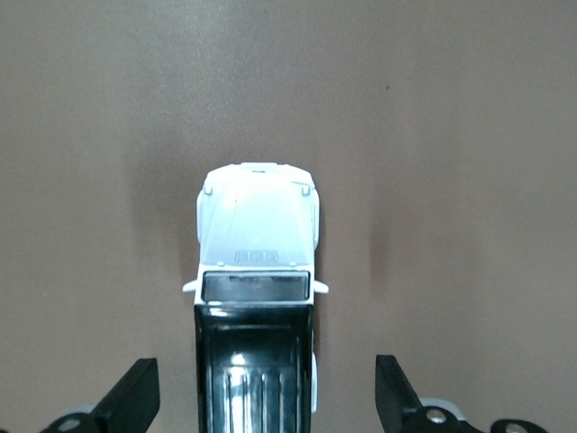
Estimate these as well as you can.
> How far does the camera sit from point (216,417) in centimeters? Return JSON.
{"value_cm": 13.9}
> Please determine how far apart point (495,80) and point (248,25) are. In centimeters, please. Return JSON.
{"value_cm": 11.7}
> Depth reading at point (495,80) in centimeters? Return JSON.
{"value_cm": 17.5}
